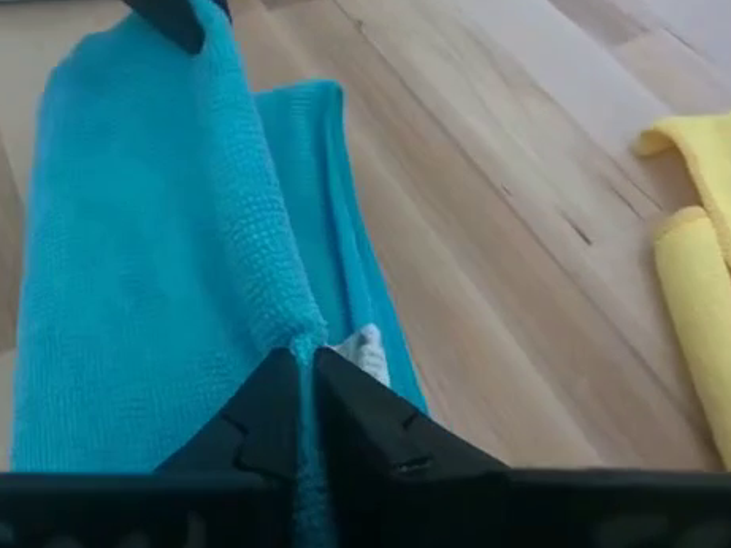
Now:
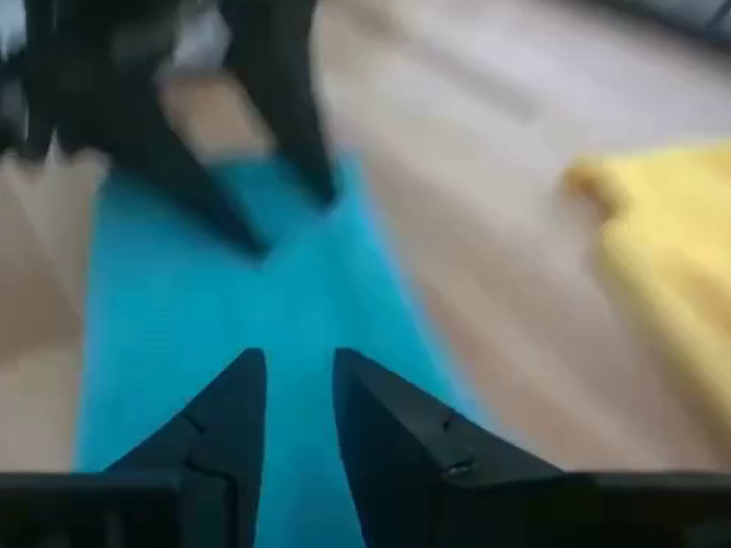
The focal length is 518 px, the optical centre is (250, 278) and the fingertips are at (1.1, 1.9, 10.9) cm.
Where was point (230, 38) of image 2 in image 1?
out of view
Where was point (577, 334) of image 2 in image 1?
[595, 340]
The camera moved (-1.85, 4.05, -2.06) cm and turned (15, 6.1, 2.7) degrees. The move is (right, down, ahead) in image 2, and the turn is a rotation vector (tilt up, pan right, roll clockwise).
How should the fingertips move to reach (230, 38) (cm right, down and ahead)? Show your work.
Match in image 1: out of view, so can't triangulate
Depth ~ 18.6 cm
Right of the camera = (x - centre x) * depth / focal length = (230 - 250) * 18.6 / 518 = -0.7 cm
Down from the camera = (y - centre y) * depth / focal length = (38 - 278) * 18.6 / 518 = -8.6 cm
From the fingertips = (right, down, depth) - fingertips = (-0.7, -8.6, 18.6) - (1.1, 1.9, 10.9) = (-1.8, -10.5, 7.7) cm
Between the fingers? no
